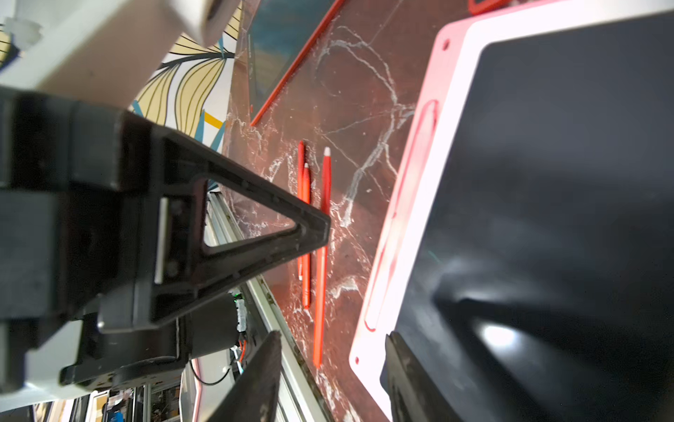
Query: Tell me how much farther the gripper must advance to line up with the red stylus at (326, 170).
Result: Approximately 8.3 centimetres.
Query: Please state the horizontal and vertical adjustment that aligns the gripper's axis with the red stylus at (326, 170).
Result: 0.4 centimetres to the left; 4.0 centimetres up.
